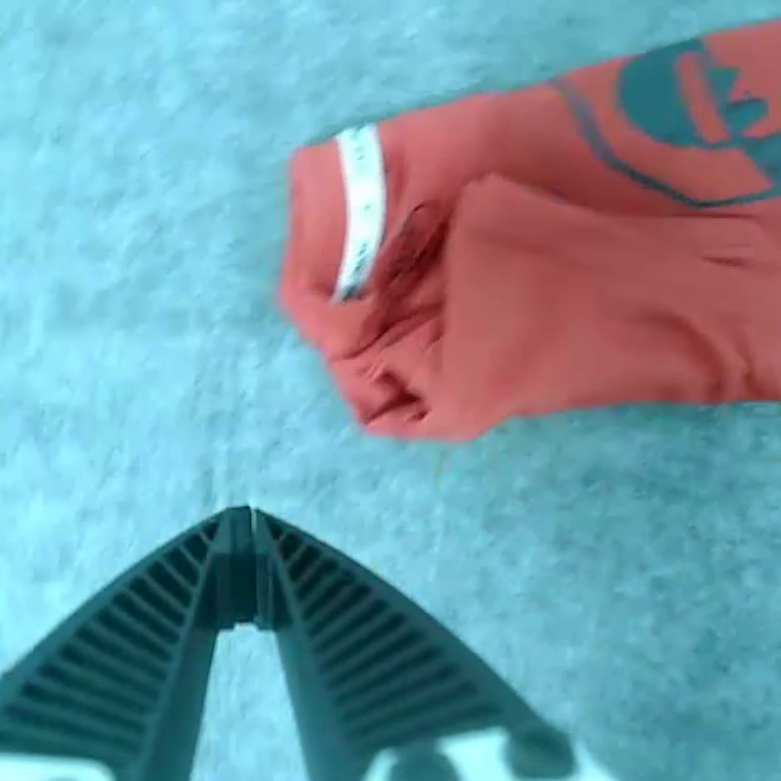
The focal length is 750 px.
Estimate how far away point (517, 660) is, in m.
0.266
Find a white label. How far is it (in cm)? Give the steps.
Location: (357, 142)
Endpoints: (358, 291), (362, 127)
Span in pixels = √((362 - 358)² + (291 - 127)²) = 164 px
Physical span ≈ 5.0 cm
Depth = focal length · physical span / span in pixels = 750 · 5.0 / 164 = 22.9 cm
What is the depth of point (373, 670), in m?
0.092
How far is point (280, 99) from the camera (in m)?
0.266
